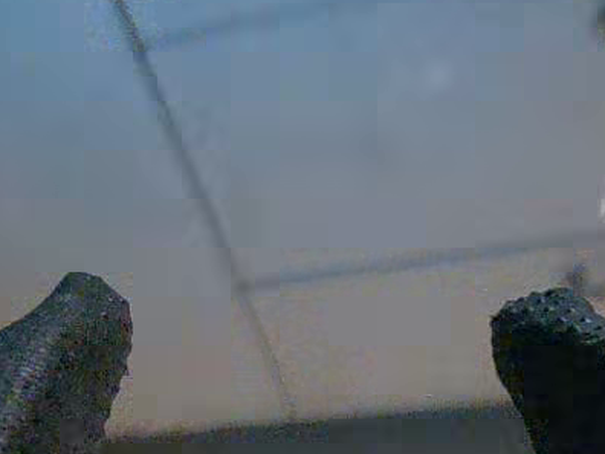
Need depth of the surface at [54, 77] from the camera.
46.7 cm.

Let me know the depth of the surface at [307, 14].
43.3 cm.

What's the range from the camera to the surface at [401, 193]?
53.5 cm.

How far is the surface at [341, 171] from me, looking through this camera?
52.1 cm.

